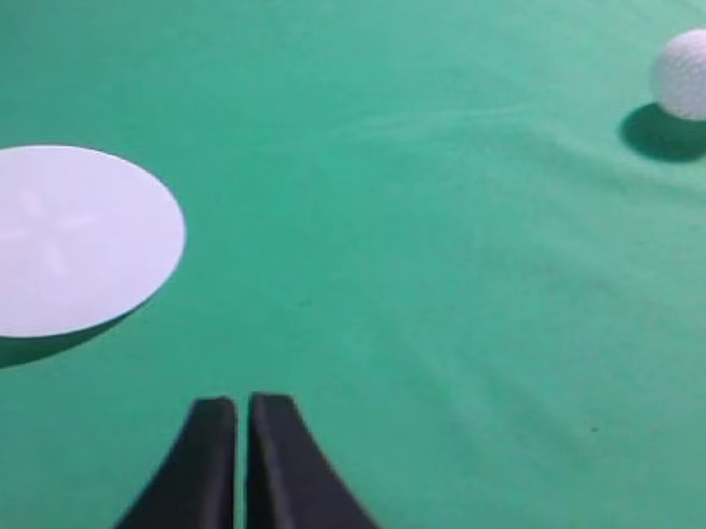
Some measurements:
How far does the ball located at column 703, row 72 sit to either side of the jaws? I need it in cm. 19.4 centimetres right
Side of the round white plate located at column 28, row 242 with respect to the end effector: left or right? left
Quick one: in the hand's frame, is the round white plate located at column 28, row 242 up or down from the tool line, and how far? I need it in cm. 4.9 centimetres down
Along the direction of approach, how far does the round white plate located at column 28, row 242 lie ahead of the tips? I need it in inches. 8.4 inches
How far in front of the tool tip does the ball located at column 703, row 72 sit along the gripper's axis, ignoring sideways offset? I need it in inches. 10.0 inches
